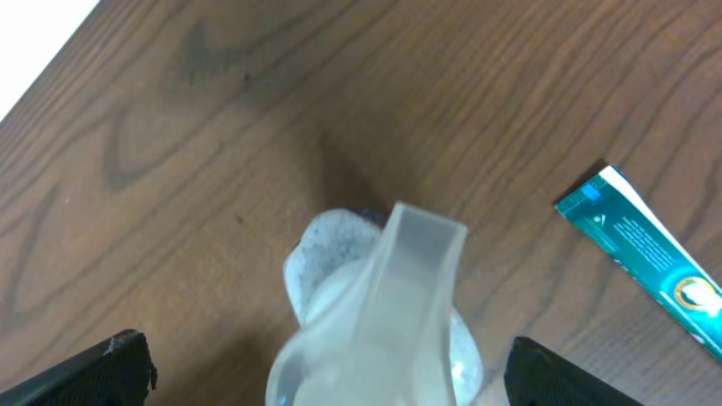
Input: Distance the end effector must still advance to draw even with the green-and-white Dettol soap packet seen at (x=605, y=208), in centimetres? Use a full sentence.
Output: For the fingertips to be even with the green-and-white Dettol soap packet seen at (x=605, y=208), the arm must advance 11.4 cm.
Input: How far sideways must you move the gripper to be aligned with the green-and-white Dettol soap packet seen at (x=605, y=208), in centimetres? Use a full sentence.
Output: Centering the tool tip on the green-and-white Dettol soap packet seen at (x=605, y=208) calls for a sideways translation of 14.2 cm right.
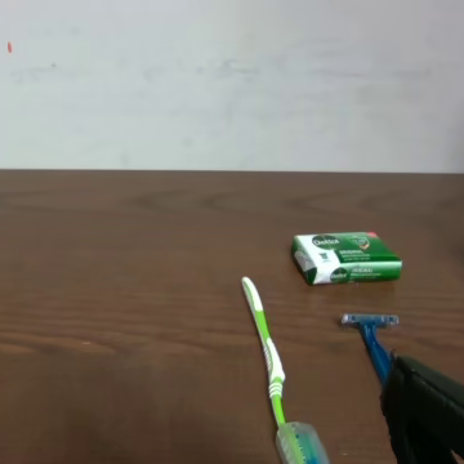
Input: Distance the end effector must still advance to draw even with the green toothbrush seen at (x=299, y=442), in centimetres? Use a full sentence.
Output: For the fingertips to be even with the green toothbrush seen at (x=299, y=442), the arm must advance 9.5 cm.
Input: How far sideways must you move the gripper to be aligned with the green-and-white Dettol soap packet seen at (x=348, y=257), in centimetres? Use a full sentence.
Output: Centering the tool tip on the green-and-white Dettol soap packet seen at (x=348, y=257) calls for a sideways translation of 15.9 cm right.
